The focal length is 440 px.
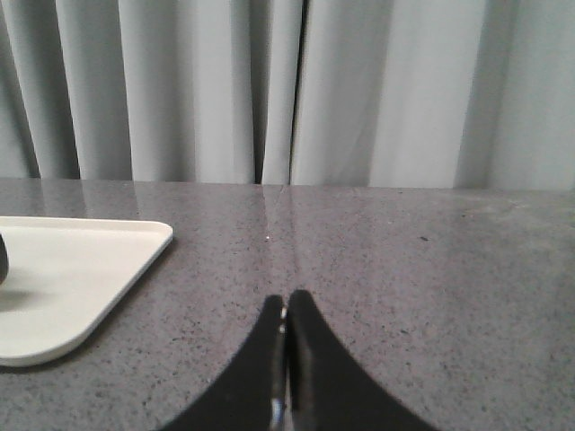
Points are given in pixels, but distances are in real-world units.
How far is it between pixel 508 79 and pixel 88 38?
0.591 metres

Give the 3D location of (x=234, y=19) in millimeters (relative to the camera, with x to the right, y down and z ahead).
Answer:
(-65, -242, 578)

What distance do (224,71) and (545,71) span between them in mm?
430

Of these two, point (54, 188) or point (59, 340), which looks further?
point (54, 188)

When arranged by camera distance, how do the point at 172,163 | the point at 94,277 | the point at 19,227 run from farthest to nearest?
the point at 172,163
the point at 19,227
the point at 94,277

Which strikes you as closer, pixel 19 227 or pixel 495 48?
pixel 19 227

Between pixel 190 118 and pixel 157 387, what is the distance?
1.568ft

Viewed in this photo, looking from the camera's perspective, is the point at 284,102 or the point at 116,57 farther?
the point at 116,57

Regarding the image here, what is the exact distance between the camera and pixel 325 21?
569 millimetres

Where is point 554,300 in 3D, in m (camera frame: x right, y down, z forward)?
(0.207, 0.073, 0.343)

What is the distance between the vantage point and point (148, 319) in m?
0.318

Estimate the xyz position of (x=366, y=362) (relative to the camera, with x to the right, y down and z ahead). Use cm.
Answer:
(5.0, 9.7, 27.4)

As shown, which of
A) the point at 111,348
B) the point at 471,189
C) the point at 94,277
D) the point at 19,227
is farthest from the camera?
the point at 471,189

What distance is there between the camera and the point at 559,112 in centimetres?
60.2

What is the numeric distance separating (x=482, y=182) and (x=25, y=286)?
1.940 ft

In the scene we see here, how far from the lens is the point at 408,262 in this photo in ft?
1.330

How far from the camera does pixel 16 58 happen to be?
633mm

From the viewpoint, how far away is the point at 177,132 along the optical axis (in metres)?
0.677

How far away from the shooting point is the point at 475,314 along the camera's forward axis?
32.4 cm

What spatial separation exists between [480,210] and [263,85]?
32.8cm

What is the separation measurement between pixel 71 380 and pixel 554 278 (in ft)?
1.216

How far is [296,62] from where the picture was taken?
23.54 inches

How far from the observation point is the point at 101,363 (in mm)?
273
